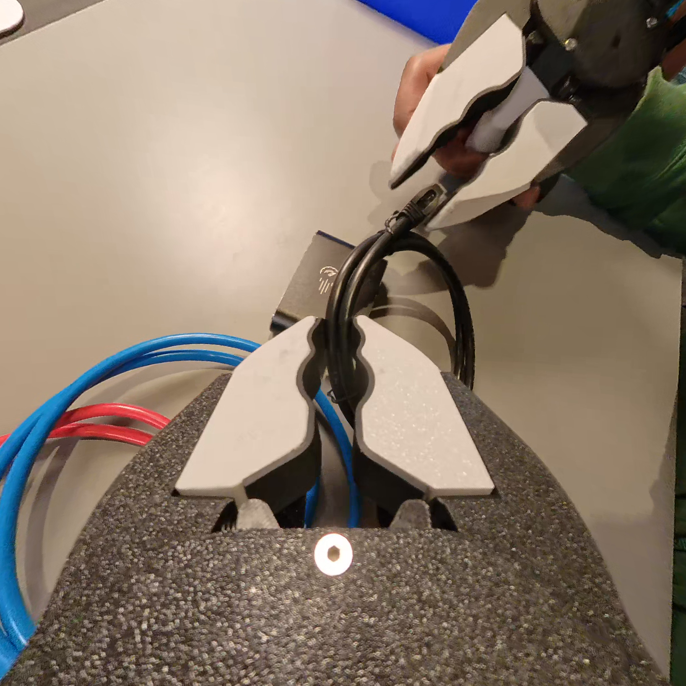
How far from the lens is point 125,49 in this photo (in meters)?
0.245

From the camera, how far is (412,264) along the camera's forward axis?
0.763 feet

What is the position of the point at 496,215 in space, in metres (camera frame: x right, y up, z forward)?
(0.133, 0.111, 0.273)

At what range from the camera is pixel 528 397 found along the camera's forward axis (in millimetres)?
213

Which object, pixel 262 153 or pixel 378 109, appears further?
pixel 378 109

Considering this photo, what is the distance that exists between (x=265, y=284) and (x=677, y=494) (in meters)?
0.309

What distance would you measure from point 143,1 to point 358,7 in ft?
0.728

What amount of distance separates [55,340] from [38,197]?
9.8 cm

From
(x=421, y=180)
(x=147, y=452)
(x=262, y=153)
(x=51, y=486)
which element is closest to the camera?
(x=147, y=452)

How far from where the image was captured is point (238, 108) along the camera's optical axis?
0.250 meters

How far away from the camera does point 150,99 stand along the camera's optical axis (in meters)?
0.233

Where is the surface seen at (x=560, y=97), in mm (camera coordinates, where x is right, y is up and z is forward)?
(116, 132, 169)

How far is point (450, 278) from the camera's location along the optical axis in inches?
7.42

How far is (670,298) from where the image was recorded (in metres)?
0.285

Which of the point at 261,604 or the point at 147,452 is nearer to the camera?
the point at 261,604

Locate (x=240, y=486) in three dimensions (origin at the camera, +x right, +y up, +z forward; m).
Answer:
(-0.021, -0.029, 0.063)

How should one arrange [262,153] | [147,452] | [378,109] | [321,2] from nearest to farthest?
[147,452], [262,153], [378,109], [321,2]

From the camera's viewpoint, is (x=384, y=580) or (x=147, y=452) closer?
(x=384, y=580)

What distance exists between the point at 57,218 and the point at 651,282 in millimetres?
465

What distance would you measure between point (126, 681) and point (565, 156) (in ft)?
0.783

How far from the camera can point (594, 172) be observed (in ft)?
0.906

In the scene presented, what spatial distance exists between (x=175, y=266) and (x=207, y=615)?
0.190m

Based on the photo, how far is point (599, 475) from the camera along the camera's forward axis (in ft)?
0.667
